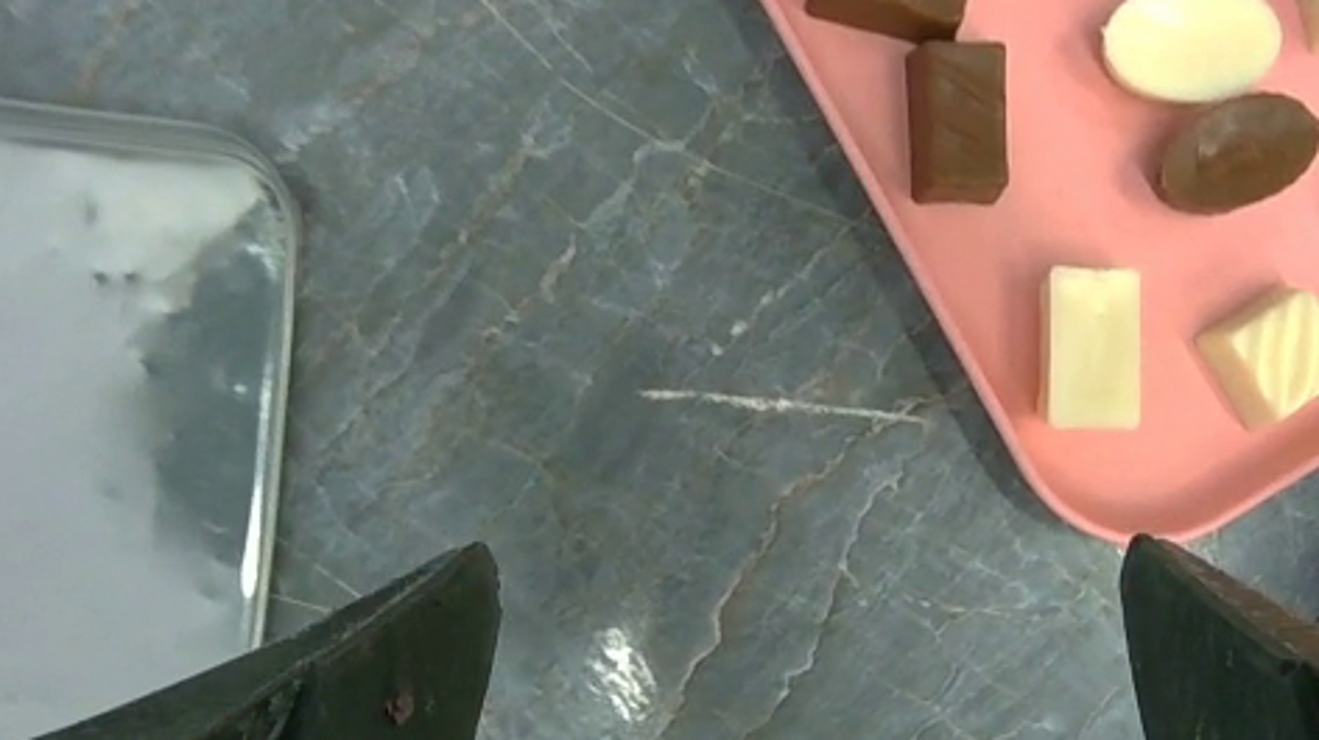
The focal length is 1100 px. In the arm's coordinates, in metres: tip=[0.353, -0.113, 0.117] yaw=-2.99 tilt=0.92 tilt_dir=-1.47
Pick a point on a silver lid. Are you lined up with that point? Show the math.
Silver lid: at (79, 403)
Going straight down, the gripper lands at: (781, 534)
Error right in the image: about -0.154 m
Error up in the image: about 0.030 m
Image right, in the arm's axes = (cos(yaw), sin(yaw)) = (cos(-2.99), sin(-2.99)) = (-0.989, -0.151)
Image up, in the arm's axes = (-sin(yaw), cos(yaw)) = (0.151, -0.989)
Move = error right * image right + error up * image up = -0.154 * (-0.989, -0.151) + 0.030 * (0.151, -0.989) = (0.157, -0.006) m
Target = tip + move = (0.353, -0.113) + (0.157, -0.006) = (0.510, -0.119) m
Distance to move = sqrt(0.157^2 + (-0.006)^2) = 0.157 m
Lined up (within 0.02 m)? 0.157 >= 0.02, so no
